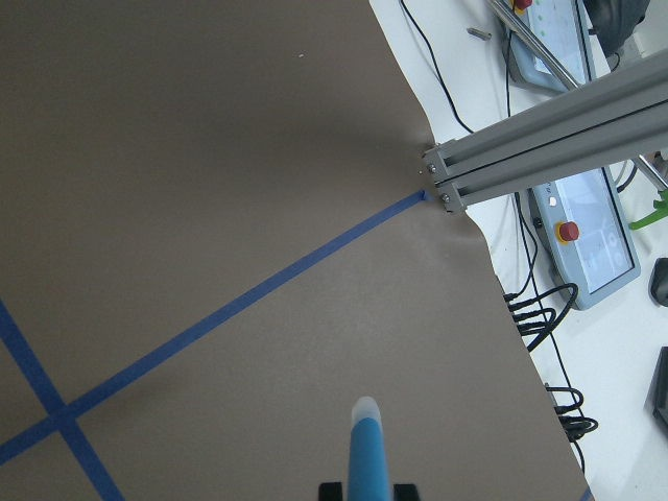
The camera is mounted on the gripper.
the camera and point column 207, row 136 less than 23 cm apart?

No

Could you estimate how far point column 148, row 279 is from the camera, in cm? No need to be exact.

Roughly 33 cm

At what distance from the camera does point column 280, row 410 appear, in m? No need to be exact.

Roughly 0.37 m

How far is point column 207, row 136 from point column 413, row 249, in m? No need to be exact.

Roughly 0.22 m

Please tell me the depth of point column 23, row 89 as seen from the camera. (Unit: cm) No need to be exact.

Roughly 31 cm

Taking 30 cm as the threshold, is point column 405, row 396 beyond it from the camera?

Yes

